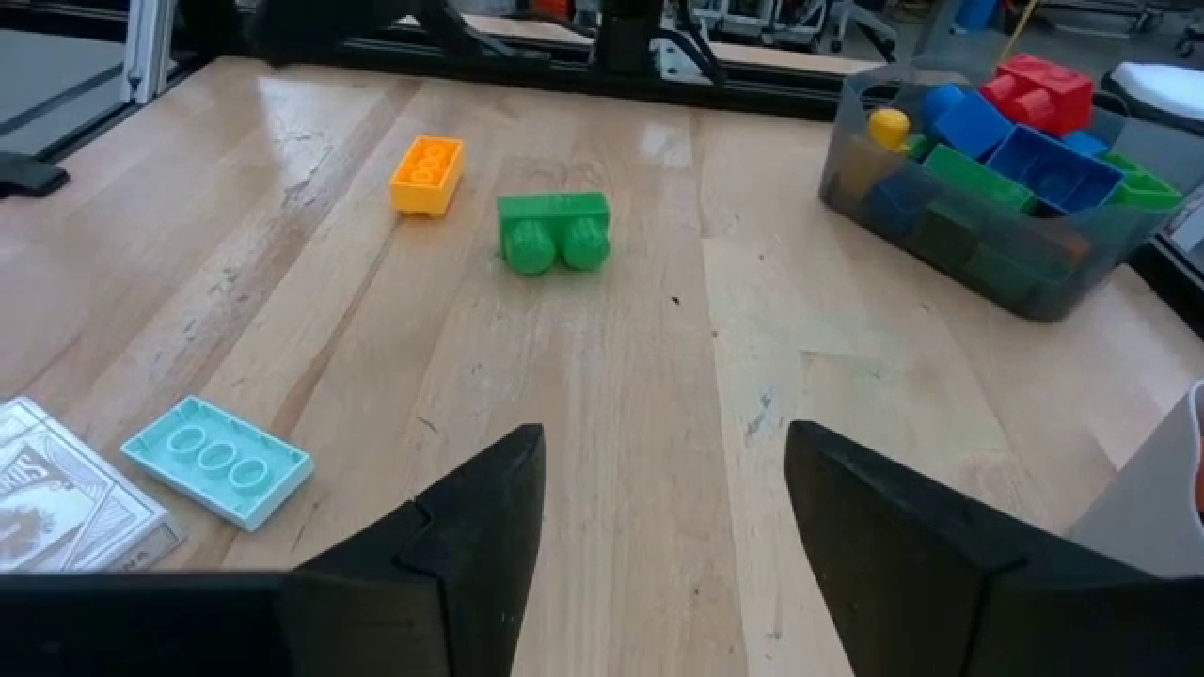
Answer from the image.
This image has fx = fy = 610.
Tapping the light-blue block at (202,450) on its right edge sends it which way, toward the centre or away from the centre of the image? away from the centre
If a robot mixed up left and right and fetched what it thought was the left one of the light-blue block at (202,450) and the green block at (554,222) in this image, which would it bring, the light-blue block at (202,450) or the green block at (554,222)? the green block
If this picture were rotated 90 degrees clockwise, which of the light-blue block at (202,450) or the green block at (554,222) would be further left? the light-blue block
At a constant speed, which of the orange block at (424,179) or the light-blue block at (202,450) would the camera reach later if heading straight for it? the orange block
